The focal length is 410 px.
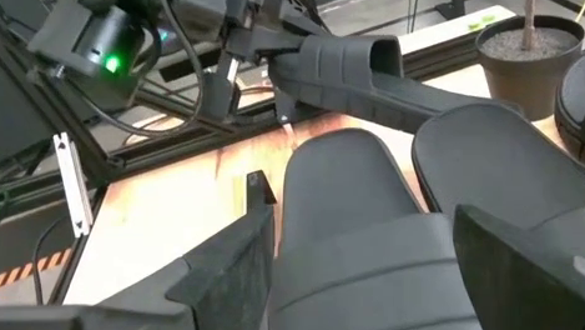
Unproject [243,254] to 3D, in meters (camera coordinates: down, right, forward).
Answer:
(0.017, -0.009, 0.080)

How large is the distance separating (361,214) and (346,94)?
0.486ft

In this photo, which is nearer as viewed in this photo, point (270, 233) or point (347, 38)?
point (270, 233)

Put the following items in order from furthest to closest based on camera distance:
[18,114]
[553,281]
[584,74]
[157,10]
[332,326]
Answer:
[18,114]
[157,10]
[584,74]
[332,326]
[553,281]

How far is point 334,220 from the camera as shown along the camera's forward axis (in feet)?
0.72

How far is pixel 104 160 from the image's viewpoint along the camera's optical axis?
671mm

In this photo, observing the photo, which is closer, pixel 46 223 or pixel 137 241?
pixel 137 241

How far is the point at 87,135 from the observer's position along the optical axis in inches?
25.47

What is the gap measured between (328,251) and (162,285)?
0.373 ft

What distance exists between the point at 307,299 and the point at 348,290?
0.02 metres

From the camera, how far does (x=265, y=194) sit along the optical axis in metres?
0.29

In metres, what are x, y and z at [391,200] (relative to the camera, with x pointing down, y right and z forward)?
(0.020, 0.055, 0.222)

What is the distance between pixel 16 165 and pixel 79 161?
295.8cm

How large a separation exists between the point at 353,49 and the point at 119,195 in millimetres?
475

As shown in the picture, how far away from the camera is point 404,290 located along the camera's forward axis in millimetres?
152

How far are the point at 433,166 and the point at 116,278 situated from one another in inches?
16.80

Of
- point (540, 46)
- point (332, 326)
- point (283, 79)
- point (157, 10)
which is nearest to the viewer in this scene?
point (332, 326)

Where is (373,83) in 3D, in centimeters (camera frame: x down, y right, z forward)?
(-6.8, 6.8, 32.9)

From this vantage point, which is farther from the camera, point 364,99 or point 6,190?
point 6,190

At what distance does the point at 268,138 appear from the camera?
0.65m

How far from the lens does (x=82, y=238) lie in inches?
23.50

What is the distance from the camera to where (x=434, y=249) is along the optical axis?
0.517 ft

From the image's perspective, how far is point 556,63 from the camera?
417 millimetres
